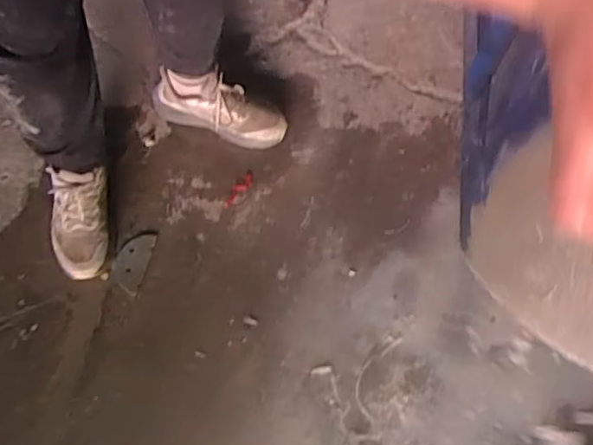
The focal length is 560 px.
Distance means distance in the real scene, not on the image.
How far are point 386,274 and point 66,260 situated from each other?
59.5cm

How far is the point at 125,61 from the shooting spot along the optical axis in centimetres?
134.2

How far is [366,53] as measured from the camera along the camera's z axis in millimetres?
1308

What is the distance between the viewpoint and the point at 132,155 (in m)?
1.169

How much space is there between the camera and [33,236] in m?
1.097

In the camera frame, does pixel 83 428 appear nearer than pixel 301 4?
Yes

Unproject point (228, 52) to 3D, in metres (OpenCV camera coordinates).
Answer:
(-0.149, -0.376, 1.244)

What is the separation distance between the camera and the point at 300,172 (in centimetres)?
116.7

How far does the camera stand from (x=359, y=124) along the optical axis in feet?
4.018

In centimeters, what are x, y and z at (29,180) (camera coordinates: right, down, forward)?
(-55.8, -8.7, 116.5)

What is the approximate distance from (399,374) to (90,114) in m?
0.693

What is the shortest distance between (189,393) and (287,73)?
2.396 ft

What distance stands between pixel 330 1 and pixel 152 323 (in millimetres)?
886

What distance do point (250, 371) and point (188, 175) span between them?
0.424m

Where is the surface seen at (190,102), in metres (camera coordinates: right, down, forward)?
(-0.211, -0.240, 1.122)

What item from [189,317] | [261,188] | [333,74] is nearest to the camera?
[189,317]

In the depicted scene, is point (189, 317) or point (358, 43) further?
point (358, 43)

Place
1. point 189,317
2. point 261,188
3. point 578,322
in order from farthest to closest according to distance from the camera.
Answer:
point 261,188
point 189,317
point 578,322

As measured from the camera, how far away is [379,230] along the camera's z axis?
1120 millimetres

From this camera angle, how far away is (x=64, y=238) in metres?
1.003

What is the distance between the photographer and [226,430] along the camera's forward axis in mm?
945

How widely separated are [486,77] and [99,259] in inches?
29.18

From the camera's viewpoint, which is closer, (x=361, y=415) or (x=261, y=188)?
(x=361, y=415)
